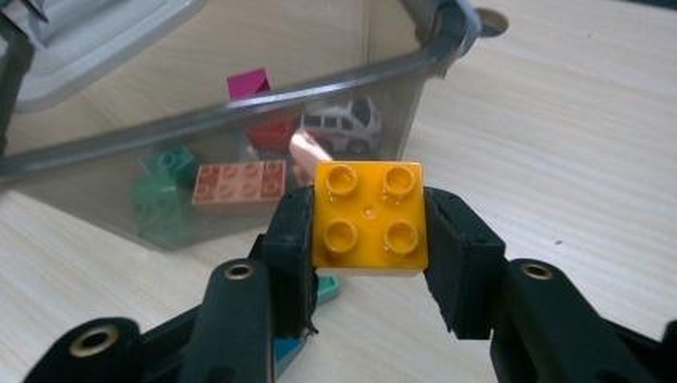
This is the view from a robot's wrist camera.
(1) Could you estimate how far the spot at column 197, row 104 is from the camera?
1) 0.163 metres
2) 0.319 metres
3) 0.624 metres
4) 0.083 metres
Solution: 2)
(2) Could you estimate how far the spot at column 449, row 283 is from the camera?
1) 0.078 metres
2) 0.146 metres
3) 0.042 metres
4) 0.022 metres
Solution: 1)
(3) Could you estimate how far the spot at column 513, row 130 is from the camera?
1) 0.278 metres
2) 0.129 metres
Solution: 1)
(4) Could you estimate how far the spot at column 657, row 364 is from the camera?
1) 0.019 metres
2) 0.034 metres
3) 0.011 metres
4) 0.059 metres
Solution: 4)
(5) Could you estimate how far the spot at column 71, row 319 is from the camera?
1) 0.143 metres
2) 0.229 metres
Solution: 2)
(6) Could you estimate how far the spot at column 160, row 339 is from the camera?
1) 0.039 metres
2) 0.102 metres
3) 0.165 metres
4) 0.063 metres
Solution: 4)
